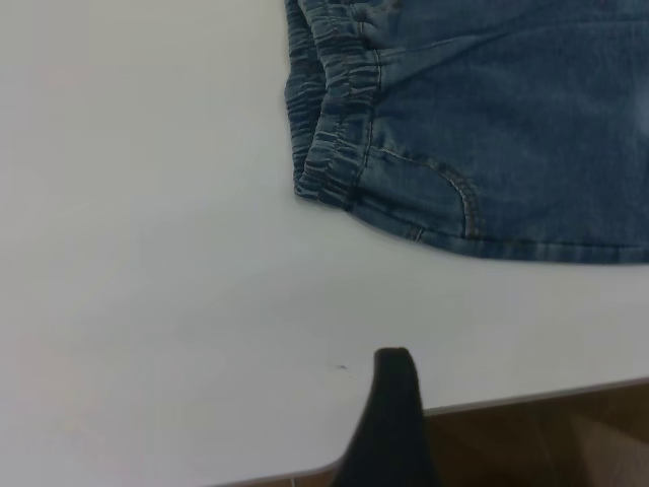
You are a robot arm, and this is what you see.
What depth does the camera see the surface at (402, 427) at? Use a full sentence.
From the viewpoint of this photo, the surface at (402, 427) is 9.5 cm away.
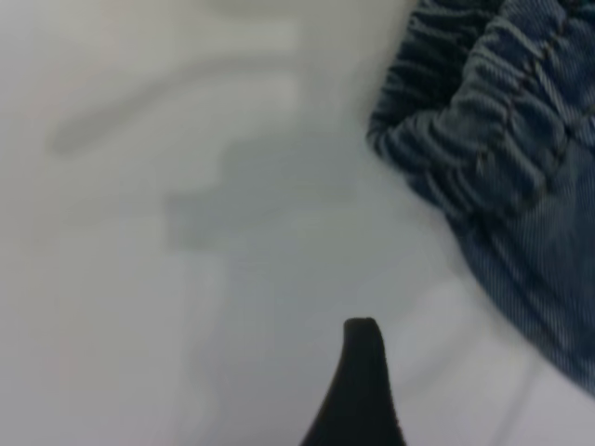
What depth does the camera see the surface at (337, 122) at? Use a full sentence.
From the viewpoint of this photo, the surface at (337, 122) is 26.5 cm away.
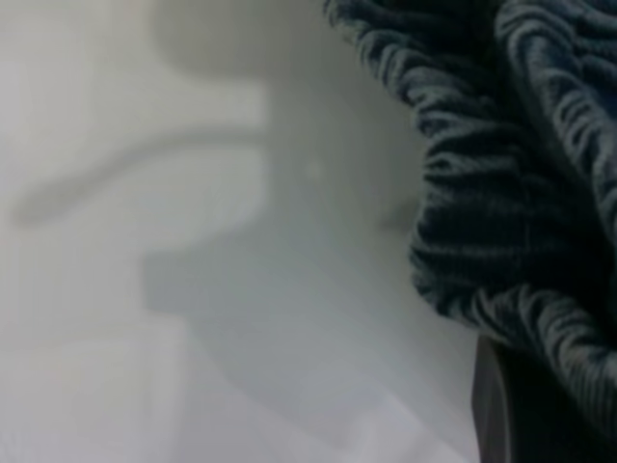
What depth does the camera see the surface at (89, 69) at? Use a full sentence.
From the viewpoint of this photo, the surface at (89, 69) is 24.7 cm away.
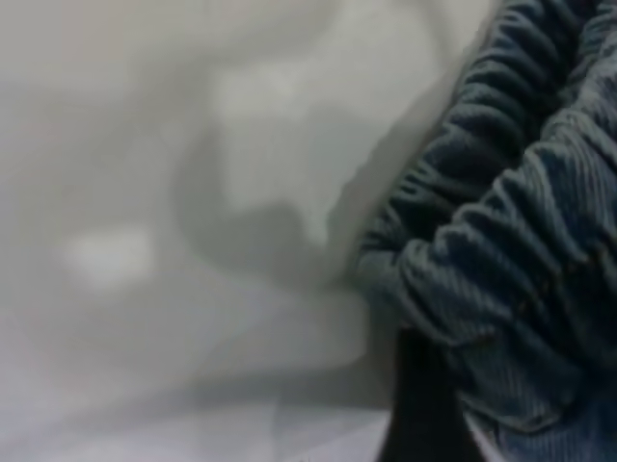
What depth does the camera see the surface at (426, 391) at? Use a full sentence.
From the viewpoint of this photo, the surface at (426, 391) is 10.0 cm away.
